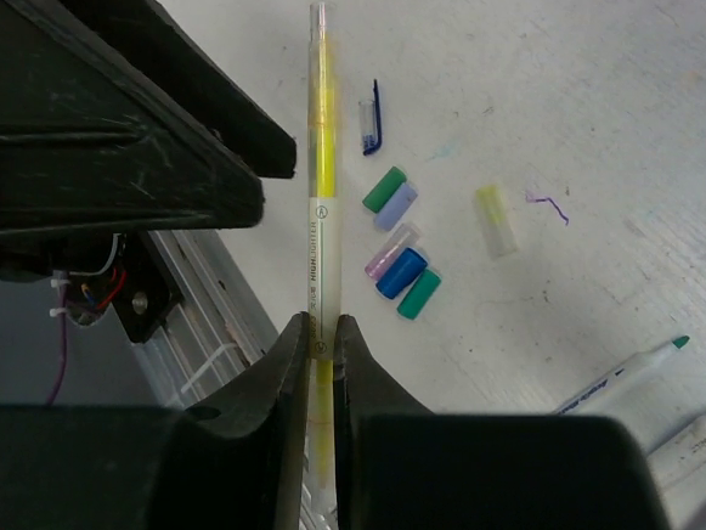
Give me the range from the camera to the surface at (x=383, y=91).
317 mm.
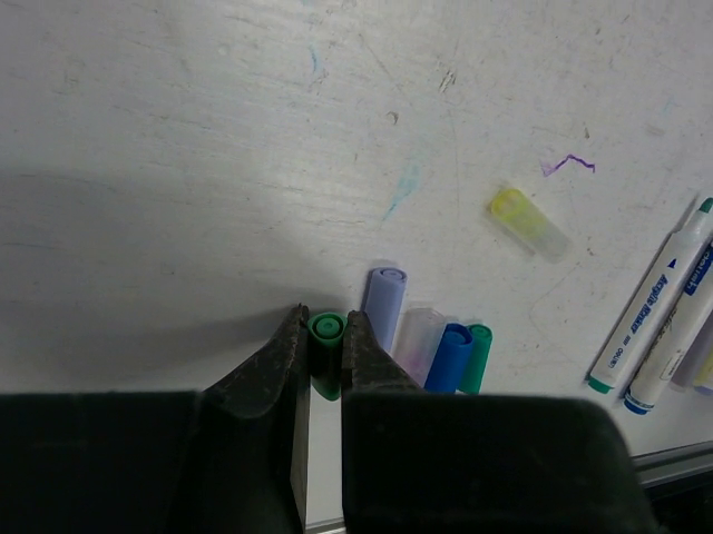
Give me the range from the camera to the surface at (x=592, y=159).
168 mm.
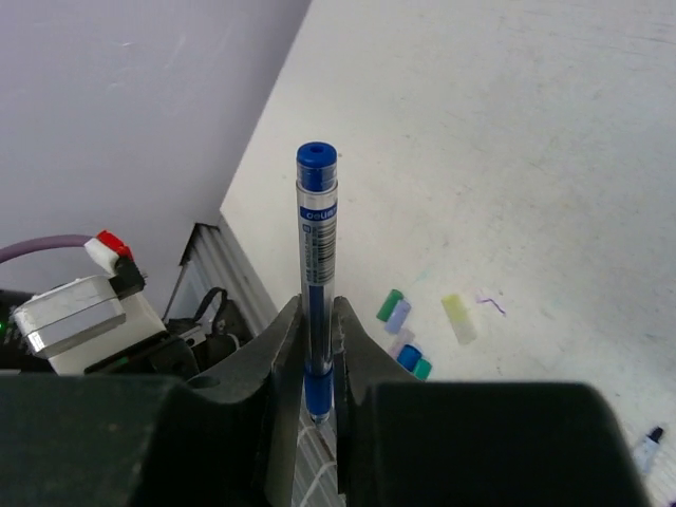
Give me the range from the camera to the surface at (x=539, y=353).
281 mm.
